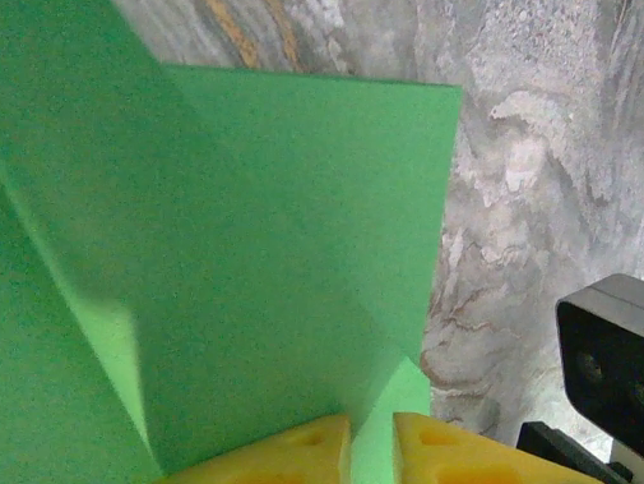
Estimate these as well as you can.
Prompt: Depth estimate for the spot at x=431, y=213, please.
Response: The camera is 10 cm from the spot at x=431, y=213.

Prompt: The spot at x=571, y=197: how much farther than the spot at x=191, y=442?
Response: It's 9 cm farther away.

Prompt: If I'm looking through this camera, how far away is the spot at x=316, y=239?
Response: Close to 8 cm.

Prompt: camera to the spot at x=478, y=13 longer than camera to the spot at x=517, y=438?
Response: Nope

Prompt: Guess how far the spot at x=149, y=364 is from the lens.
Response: About 7 cm.

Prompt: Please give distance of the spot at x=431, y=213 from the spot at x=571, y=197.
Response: My estimate is 9 cm.

